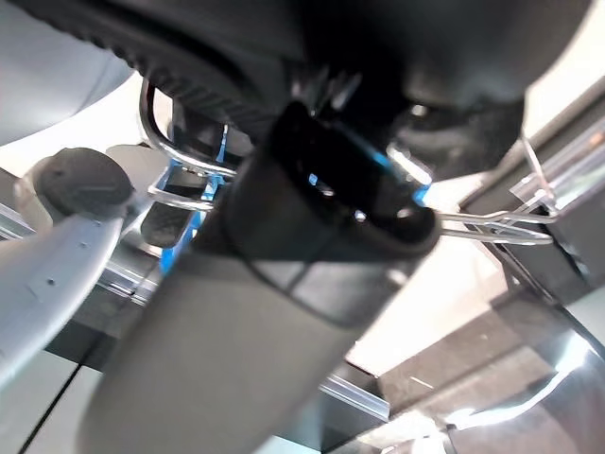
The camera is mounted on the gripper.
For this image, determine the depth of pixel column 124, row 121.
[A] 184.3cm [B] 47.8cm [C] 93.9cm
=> [B]
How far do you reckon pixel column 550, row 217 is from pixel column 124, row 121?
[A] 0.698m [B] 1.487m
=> [A]
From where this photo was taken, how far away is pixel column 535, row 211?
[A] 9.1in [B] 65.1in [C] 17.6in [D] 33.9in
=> [C]
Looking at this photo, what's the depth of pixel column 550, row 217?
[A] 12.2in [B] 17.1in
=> [B]
